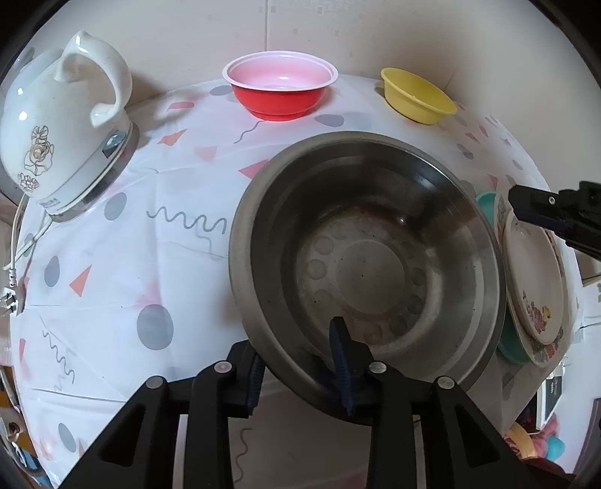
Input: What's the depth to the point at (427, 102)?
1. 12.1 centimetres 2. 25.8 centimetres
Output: 2
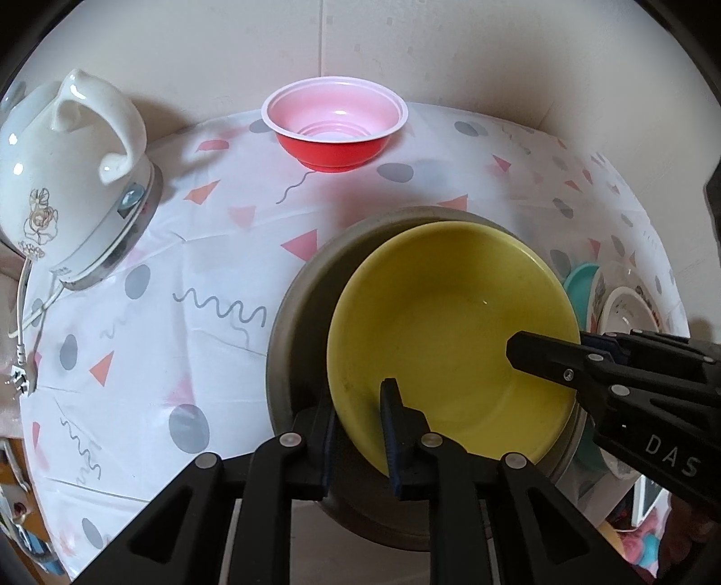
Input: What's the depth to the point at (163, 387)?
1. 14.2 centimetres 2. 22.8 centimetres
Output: 1
